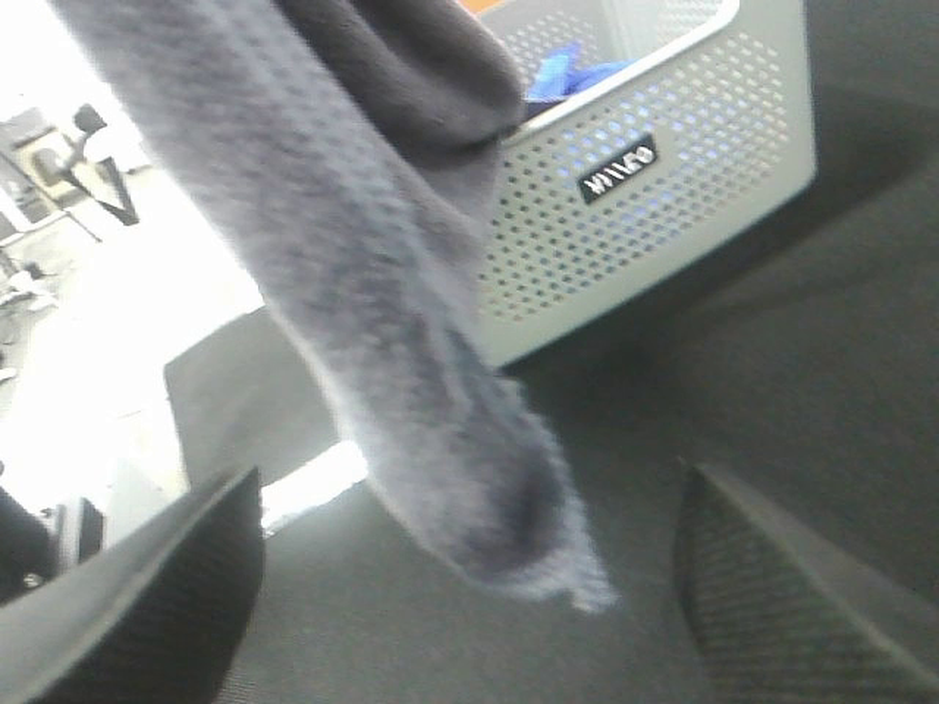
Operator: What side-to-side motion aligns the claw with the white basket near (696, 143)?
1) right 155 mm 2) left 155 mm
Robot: 1
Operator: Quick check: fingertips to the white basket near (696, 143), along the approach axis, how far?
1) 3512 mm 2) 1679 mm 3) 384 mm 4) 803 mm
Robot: 3
